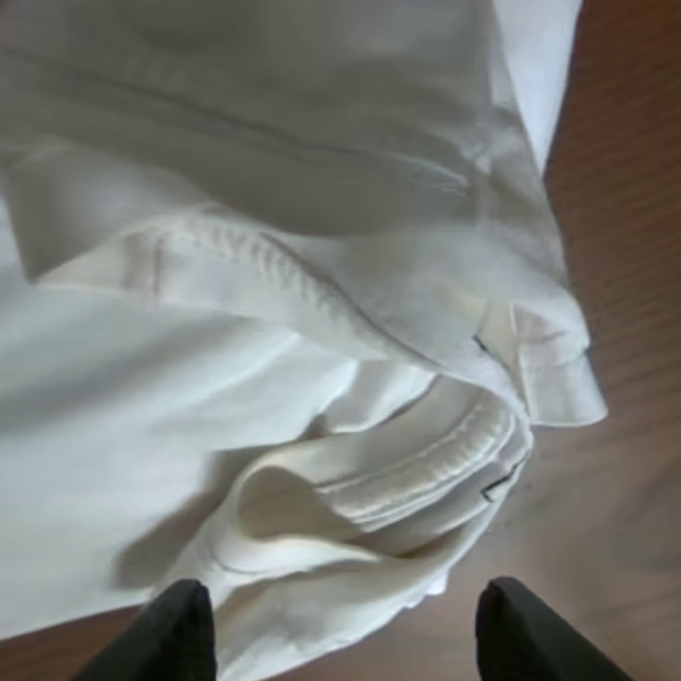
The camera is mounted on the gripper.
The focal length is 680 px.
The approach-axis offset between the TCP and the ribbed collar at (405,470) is six centimetres.
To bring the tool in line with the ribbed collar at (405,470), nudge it right.
